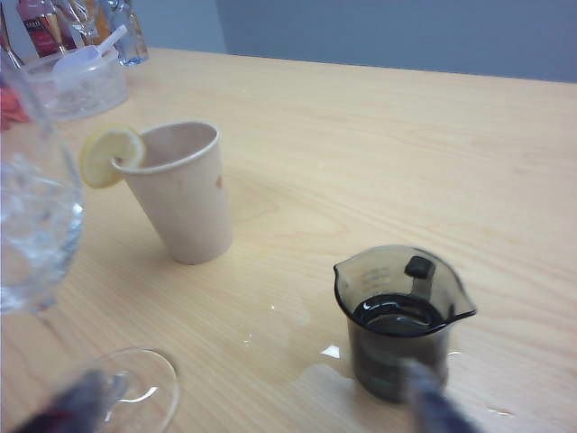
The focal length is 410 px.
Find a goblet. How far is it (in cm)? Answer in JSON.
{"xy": [35, 225], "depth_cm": 14.5}
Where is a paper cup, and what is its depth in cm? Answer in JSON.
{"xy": [179, 188], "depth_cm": 27.5}
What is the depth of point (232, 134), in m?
0.516
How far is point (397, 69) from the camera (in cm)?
62.7
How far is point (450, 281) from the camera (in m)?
0.210
